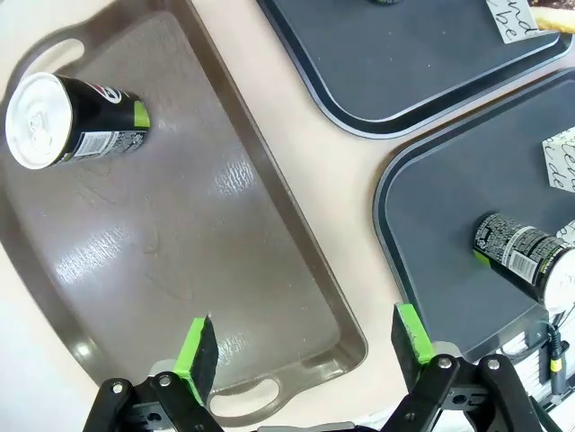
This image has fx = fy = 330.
[request] From the camera's point of view, which is nearer: the brown tray at pixel (225, 261) or the spot at pixel (79, 121)?
[reply] The spot at pixel (79, 121).
[request] Which of these is closer to the viewer: the spot at pixel (108, 20) or the spot at pixel (91, 182)?
[reply] The spot at pixel (108, 20).
[request] What is the distance between the camera and the spot at pixel (312, 216) (centimeters)?
[reply] 27.1 centimetres.
[request] What's the distance from my viewpoint to the spot at pixel (134, 57) (centimeters)?
[reply] 22.8 centimetres.
[request] How far is the spot at pixel (126, 349) from me, looking through this camera (centimeters)?
[reply] 30.0 centimetres.
[request] camera to the spot at pixel (429, 222) distance pls
I need it in centimeters.
[reply] 27.5 centimetres.
